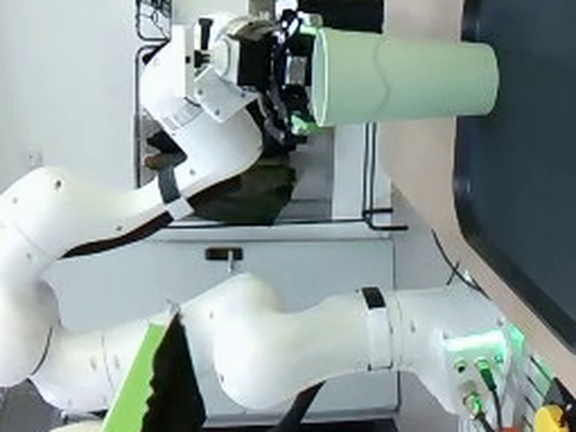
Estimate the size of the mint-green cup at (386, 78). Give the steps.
True size ~ 16.5 cm
Edges: (312, 78), (498, 78)
Size in pixels = 498 - 312 = 186 px
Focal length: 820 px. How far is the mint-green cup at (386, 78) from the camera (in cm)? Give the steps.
Depth = focal length * true size / size in pixels = 820 * 16.5 / 186 = 72.7 cm
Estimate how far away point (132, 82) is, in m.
4.222
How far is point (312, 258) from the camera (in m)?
4.563
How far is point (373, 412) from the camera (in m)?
4.896
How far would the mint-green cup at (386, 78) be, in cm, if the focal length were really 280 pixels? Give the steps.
Depth = focal length * true size / size in pixels = 280 * 16.5 / 186 = 24.8 cm
